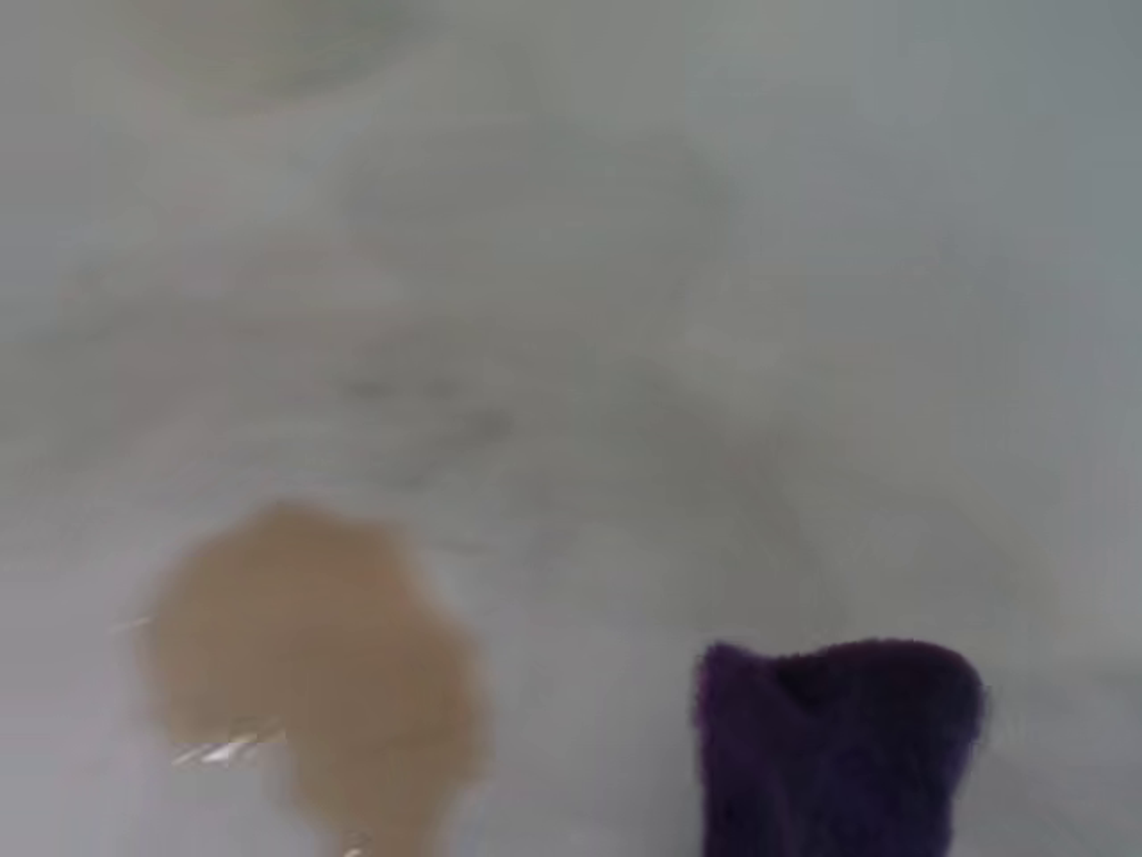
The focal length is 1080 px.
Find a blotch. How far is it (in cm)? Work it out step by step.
Location: (314, 688)
Edge pixels: (176, 566), (479, 768)
Size in the image = √((479 - 176)² + (768 - 566)²) = 364 px
Real size ≈ 8.5 cm
Depth = focal length · real size / size in the image = 1080 · 8.5 / 364 = 25.2 cm
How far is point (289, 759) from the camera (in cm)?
23.6
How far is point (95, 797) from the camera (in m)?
0.232
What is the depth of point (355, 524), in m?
0.258
